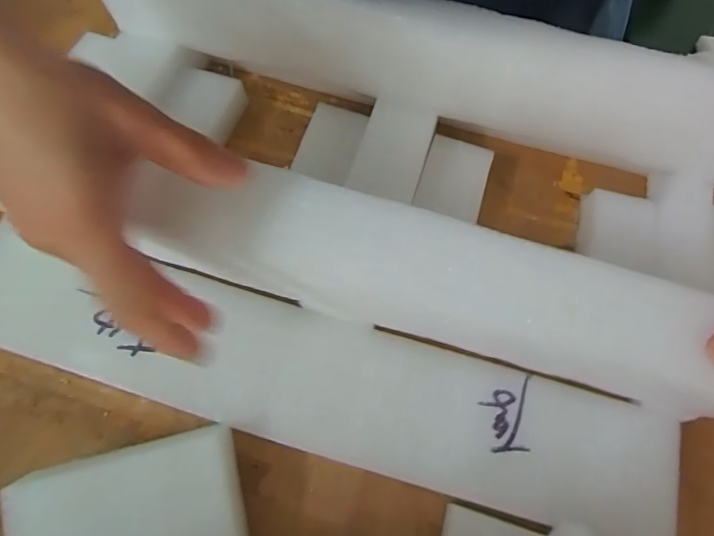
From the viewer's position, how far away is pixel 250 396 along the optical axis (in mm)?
323

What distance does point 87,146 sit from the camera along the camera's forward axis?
7.86 inches

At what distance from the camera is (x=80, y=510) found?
0.30 meters

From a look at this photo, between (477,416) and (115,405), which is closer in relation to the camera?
(477,416)

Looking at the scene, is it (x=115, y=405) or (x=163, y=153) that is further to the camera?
(x=115, y=405)

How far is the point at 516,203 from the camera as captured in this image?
0.39 metres

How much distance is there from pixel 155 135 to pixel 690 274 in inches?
13.64

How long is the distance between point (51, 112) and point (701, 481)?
424mm

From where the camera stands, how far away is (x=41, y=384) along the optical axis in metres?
0.36

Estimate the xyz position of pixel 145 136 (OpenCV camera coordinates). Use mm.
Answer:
(-89, -57, 213)

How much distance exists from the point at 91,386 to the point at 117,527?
0.325 ft

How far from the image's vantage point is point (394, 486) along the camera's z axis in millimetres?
332

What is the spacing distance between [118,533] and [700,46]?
1547 mm

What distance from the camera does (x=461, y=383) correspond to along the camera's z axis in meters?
0.32

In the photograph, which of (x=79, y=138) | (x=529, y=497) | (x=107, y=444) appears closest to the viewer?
(x=79, y=138)

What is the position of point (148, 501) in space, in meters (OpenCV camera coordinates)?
(-0.115, 0.130, 0.305)

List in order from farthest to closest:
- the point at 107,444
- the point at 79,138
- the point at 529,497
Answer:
the point at 107,444, the point at 529,497, the point at 79,138

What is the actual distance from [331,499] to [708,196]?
0.34 m

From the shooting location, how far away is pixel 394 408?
0.32 meters

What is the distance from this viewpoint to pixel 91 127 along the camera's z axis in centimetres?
19.9

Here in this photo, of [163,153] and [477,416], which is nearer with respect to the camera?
[163,153]

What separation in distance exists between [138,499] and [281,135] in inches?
10.79

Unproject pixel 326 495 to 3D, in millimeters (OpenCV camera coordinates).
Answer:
(-17, 143, 334)
